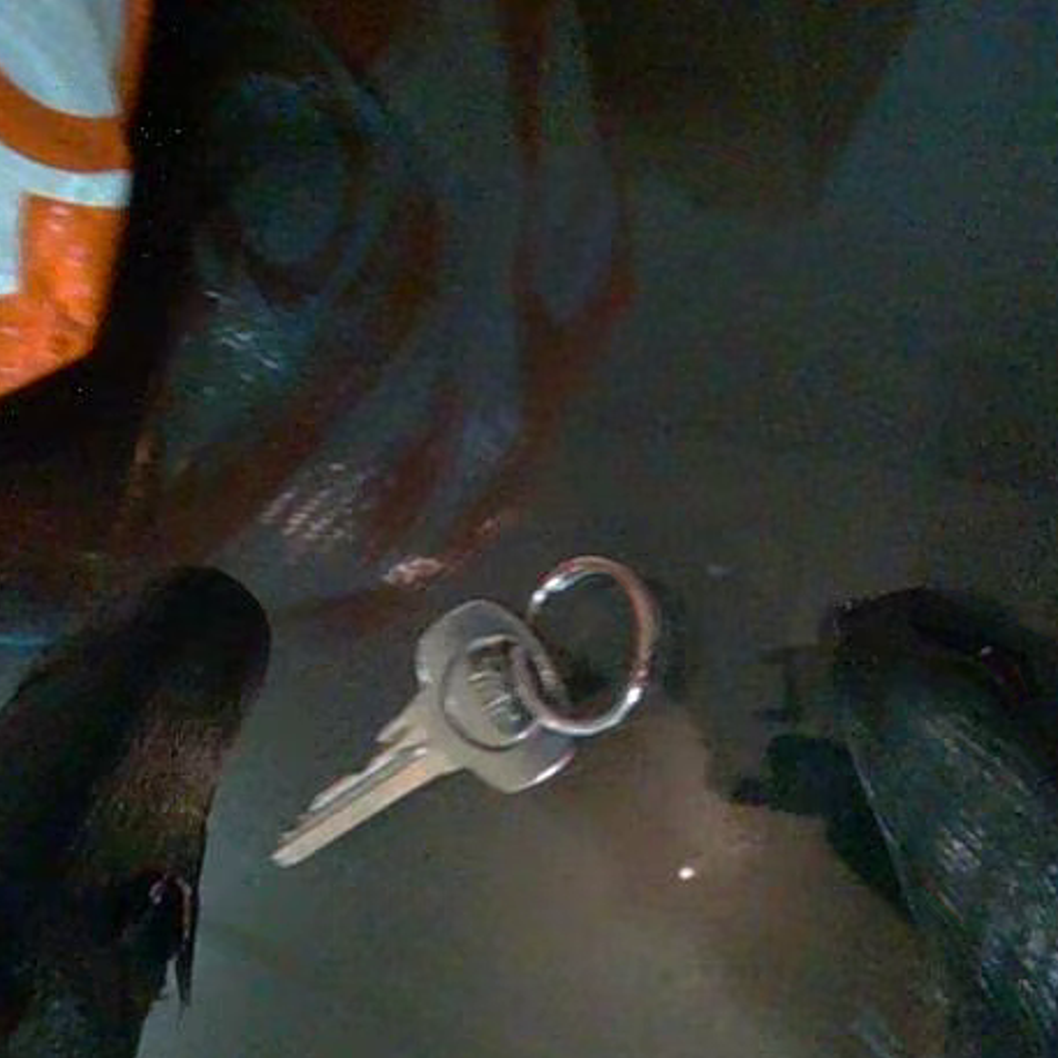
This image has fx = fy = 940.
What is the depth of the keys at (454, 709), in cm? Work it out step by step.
Physical size ≈ 2.5 cm
Edge pixels: (423, 634), (484, 779)
Apparent size = sqrt((484 - 423)^2 + (779 - 634)^2) = 157 px
Depth = focal length * physical size / apparent size = 940 * 2.5 / 157 = 15.0 cm
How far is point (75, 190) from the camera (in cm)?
16.5
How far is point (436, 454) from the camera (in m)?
0.16
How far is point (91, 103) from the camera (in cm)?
16.3
